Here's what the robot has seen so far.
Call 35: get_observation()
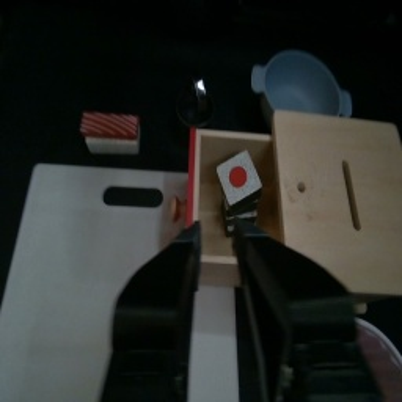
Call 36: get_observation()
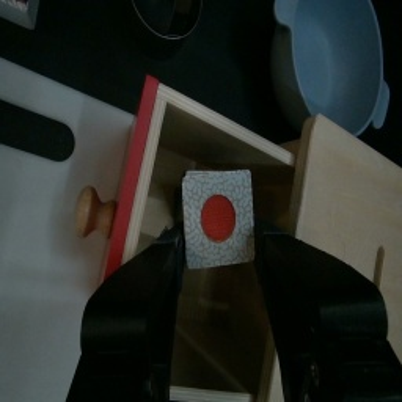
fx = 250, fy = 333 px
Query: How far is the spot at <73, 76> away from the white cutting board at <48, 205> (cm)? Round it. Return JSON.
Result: {"estimate_cm": 8}
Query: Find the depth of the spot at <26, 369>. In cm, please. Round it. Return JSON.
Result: {"estimate_cm": 18}
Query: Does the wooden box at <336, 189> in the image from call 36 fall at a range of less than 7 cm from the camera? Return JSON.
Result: {"estimate": false}
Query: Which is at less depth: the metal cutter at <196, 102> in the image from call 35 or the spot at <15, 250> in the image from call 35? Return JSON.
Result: {"estimate": "spot at <15, 250> in the image from call 35"}
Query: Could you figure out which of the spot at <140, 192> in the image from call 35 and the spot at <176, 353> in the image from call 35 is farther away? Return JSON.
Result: {"estimate": "spot at <140, 192> in the image from call 35"}
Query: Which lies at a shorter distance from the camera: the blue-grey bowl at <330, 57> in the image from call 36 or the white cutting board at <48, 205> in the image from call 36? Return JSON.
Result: {"estimate": "white cutting board"}
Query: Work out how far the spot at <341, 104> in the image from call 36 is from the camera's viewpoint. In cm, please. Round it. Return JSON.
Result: {"estimate_cm": 28}
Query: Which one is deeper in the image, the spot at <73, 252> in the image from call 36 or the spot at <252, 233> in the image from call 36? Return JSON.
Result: {"estimate": "spot at <73, 252> in the image from call 36"}
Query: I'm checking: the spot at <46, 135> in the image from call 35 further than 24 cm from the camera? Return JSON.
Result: {"estimate": true}
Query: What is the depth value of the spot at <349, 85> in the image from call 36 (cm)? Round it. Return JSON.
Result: {"estimate_cm": 28}
